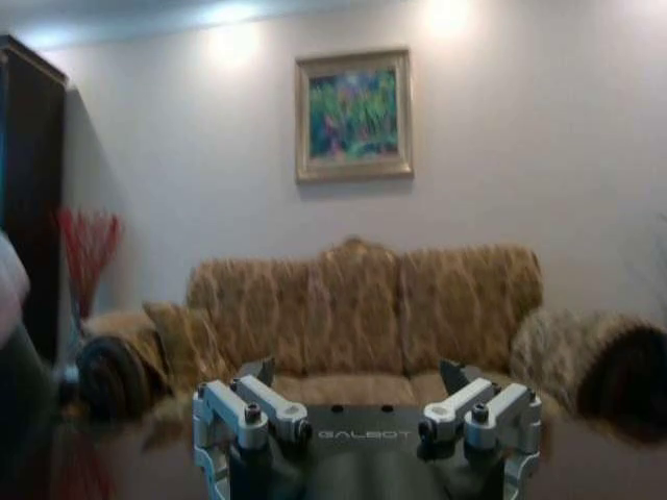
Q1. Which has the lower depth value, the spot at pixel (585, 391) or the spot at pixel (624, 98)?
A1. spot at pixel (585, 391)

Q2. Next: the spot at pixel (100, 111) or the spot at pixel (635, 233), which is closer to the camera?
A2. spot at pixel (635, 233)

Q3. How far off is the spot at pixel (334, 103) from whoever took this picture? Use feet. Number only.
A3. 7.6

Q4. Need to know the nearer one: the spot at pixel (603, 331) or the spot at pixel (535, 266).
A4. spot at pixel (603, 331)

